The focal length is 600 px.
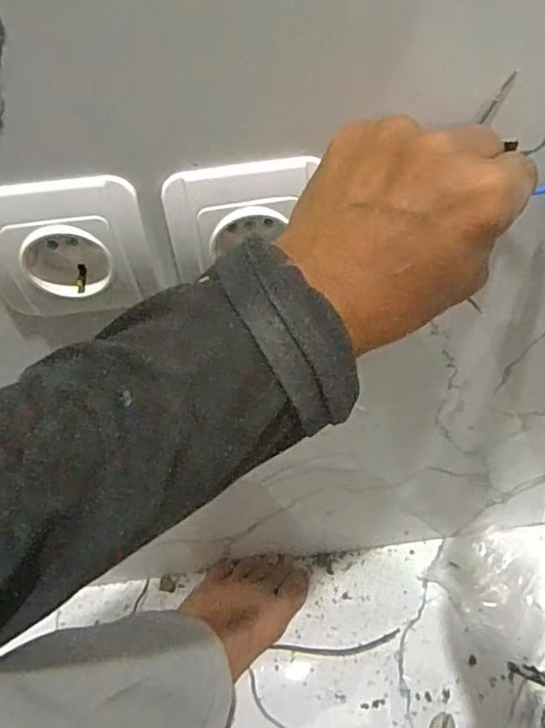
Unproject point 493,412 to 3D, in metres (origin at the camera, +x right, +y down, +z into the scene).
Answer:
(0.178, 0.040, 0.479)

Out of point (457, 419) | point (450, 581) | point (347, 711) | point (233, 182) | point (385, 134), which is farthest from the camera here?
point (450, 581)

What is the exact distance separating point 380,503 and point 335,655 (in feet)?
0.600

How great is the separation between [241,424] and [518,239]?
0.657 ft

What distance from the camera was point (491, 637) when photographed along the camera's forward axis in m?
0.618

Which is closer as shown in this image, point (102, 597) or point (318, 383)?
point (318, 383)

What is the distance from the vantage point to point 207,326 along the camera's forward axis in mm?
239

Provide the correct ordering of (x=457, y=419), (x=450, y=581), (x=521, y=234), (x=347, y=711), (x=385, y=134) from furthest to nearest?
1. (x=450, y=581)
2. (x=347, y=711)
3. (x=457, y=419)
4. (x=521, y=234)
5. (x=385, y=134)

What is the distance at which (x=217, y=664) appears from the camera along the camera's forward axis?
49.8cm

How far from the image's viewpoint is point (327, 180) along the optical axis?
9.72 inches

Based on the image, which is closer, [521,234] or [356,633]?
[521,234]

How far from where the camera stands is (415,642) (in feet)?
2.047

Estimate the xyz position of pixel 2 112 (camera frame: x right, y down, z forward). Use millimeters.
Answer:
(-107, -99, 246)

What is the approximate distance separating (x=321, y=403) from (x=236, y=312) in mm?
55

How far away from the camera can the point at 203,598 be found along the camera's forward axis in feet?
2.083

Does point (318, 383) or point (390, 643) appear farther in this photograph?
point (390, 643)

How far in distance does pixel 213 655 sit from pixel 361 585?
223mm

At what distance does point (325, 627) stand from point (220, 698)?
0.570 feet

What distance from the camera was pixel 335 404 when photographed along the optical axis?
26.2 centimetres

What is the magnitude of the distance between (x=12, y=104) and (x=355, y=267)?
15.0 cm

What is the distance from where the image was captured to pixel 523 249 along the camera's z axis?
343mm

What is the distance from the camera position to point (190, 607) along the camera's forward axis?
62.7cm

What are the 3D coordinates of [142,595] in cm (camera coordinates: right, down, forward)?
(-14.4, 25.9, 66.4)
